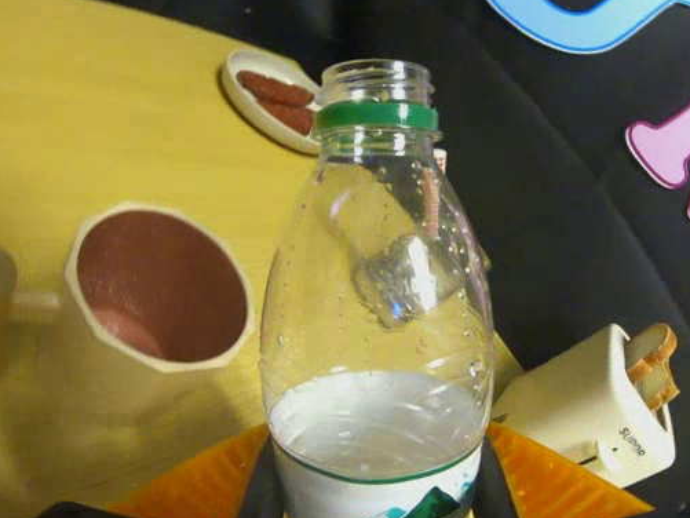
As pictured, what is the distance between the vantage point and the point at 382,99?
0.335 ft

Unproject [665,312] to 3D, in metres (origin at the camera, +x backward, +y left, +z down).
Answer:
(-0.504, -0.437, 0.089)

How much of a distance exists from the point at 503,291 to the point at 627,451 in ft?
1.298

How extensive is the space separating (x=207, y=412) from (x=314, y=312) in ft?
0.566

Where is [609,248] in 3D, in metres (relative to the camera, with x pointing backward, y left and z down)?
(-0.537, -0.356, -0.014)

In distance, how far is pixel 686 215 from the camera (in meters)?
0.471

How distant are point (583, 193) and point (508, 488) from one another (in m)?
0.556

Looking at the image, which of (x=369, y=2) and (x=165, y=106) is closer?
(x=165, y=106)

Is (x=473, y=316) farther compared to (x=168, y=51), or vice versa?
(x=168, y=51)

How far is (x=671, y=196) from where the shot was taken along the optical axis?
47.9 centimetres

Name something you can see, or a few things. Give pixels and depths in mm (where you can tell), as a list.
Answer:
- cup (152, 309)
- toaster (599, 405): 262 mm
- uncapped bottle (378, 336): 99 mm

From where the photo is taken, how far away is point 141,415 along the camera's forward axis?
0.207m

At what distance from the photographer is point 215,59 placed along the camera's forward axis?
0.626m

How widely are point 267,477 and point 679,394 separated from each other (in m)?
0.664

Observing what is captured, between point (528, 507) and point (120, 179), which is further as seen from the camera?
point (120, 179)

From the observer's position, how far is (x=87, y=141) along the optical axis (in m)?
0.342

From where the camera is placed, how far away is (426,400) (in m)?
0.098

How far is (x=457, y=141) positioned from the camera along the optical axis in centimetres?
63.5
